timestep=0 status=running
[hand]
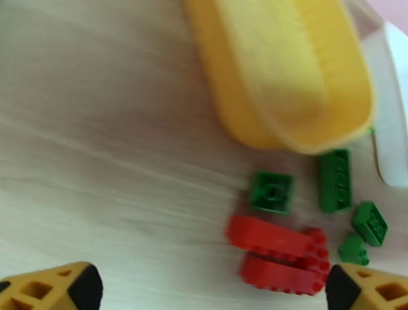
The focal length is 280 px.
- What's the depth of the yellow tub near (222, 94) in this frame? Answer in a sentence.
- The estimated depth of the yellow tub near (222, 94) from the camera is 0.201 m.
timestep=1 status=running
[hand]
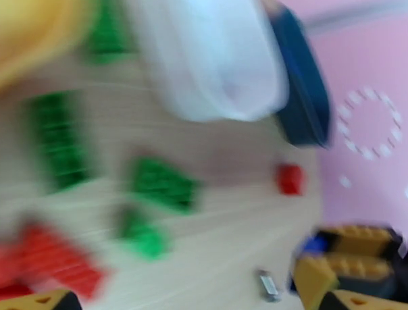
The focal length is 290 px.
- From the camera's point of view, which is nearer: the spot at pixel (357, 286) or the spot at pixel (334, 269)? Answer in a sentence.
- When the spot at pixel (357, 286) and the spot at pixel (334, 269) are compared by distance to the camera, the closer is the spot at pixel (357, 286).
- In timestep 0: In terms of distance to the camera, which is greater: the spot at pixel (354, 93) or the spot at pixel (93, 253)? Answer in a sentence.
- As for the spot at pixel (354, 93) and the spot at pixel (93, 253), the farther away is the spot at pixel (354, 93).
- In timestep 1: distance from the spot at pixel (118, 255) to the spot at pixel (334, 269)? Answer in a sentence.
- The actual distance between the spot at pixel (118, 255) and the spot at pixel (334, 269) is close to 0.158 m.
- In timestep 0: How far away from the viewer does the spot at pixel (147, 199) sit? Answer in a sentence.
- Relative to the camera, the spot at pixel (147, 199) sits at a depth of 0.192 m.
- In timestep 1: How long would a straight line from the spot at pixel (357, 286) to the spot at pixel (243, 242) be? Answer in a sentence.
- A string stretched from the spot at pixel (357, 286) to the spot at pixel (243, 242) would measure 0.216 m.
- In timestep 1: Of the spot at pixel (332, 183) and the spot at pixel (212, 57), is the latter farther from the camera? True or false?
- False.
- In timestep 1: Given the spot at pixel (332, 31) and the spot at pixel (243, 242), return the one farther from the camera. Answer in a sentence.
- Out of the spot at pixel (332, 31) and the spot at pixel (243, 242), the one further from the camera is the spot at pixel (332, 31).
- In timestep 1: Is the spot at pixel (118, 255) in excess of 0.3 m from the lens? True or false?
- False.
